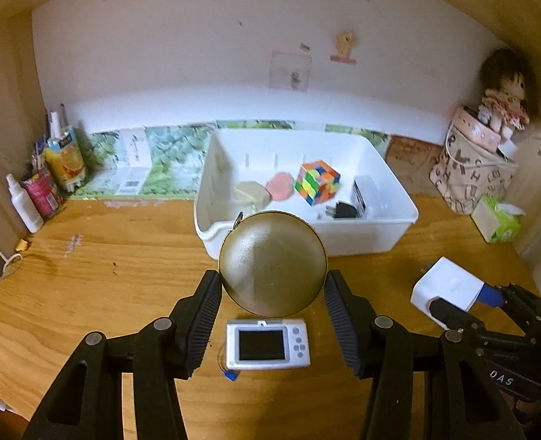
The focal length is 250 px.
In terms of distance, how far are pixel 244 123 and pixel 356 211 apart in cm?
26.1

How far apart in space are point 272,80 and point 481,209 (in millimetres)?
536

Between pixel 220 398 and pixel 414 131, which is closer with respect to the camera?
pixel 220 398

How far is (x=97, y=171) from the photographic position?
0.469 metres

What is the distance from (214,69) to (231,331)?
40.2cm

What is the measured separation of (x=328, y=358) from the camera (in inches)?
9.95

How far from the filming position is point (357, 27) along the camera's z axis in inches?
12.15

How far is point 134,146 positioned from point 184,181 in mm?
145

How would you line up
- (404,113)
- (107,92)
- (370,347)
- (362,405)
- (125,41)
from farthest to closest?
(404,113)
(107,92)
(125,41)
(362,405)
(370,347)

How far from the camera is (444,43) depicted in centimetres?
30.5

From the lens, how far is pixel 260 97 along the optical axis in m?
0.406

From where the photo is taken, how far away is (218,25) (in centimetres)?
30.4

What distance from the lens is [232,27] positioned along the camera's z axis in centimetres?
30.9

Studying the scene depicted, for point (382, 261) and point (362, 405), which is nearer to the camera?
point (362, 405)

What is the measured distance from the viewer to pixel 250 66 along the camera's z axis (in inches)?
14.32

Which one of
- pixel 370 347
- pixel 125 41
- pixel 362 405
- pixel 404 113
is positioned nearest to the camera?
pixel 370 347

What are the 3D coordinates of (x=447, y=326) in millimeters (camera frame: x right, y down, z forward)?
(138, 85, 143)

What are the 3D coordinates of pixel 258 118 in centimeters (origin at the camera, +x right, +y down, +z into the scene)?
(-2.3, -19.1, 43.6)

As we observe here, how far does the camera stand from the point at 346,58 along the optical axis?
0.354m

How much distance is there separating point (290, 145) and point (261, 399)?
427mm

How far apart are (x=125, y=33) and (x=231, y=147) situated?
0.316 metres

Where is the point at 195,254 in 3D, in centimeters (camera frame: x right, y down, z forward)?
(-10.9, 5.1, 34.5)

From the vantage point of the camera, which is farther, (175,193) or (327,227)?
(175,193)
